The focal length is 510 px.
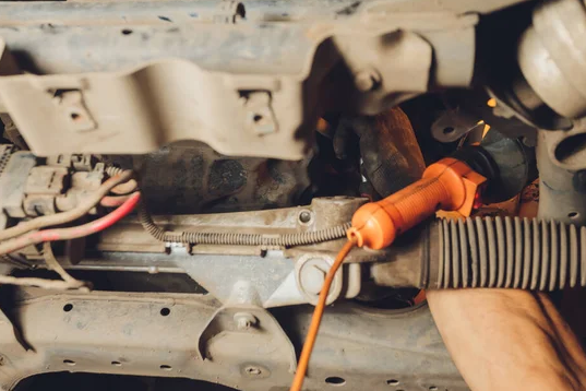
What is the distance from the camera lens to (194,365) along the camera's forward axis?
908mm

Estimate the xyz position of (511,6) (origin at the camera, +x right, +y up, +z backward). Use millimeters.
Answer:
(223, 194, -516)

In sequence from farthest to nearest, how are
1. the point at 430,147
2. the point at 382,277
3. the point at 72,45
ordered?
1. the point at 430,147
2. the point at 382,277
3. the point at 72,45

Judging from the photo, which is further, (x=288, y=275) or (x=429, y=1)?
(x=288, y=275)

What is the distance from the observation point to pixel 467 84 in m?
0.56

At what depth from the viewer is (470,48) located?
0.53 metres

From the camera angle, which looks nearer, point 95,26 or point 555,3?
point 555,3

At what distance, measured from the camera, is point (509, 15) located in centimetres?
56

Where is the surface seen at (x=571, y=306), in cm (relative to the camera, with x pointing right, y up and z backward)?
(55, -22, -100)

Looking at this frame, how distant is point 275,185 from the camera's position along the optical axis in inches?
37.0

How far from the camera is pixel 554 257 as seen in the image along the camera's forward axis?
68cm

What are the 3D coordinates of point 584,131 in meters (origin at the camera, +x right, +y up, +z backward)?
(0.33, 0.07, -0.57)

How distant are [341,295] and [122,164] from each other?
474 mm

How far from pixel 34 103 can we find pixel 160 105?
0.46 ft

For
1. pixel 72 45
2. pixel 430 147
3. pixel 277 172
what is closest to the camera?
pixel 72 45

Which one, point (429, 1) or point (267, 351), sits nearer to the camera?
point (429, 1)

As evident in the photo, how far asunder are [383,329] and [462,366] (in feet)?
0.50

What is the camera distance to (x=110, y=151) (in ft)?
2.06

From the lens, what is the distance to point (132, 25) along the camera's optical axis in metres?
0.63

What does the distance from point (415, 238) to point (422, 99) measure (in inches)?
14.9

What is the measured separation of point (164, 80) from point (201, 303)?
1.54 ft

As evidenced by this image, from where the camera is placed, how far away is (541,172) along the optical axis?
2.35 feet

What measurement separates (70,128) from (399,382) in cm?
65
